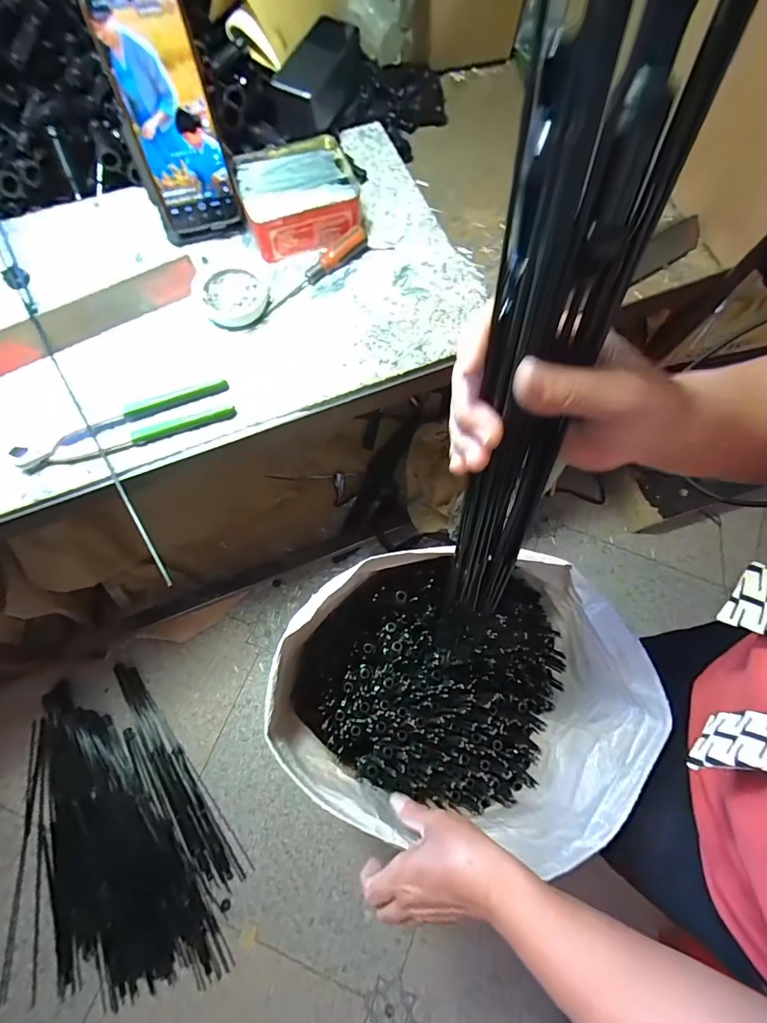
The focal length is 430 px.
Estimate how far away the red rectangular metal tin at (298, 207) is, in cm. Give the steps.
Edge pixels: (244, 213), (358, 183)
Real size parallel to the image plane ≈ 12.9 cm
Apparent size = √((358 − 244)² + (213 − 183)²) = 118 px
Depth = focal length × real size ÷ apparent size = 430 × 12.9 ÷ 118 = 47.0 cm
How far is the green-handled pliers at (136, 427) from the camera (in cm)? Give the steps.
Edge pixels: (10, 457), (229, 389)
Real size parallel to the image plane ≈ 21.9 cm
Apparent size = √((229 − 10)² + (457 − 389)²) = 229 px
Depth = focal length × real size ÷ apparent size = 430 × 21.9 ÷ 229 = 41.1 cm
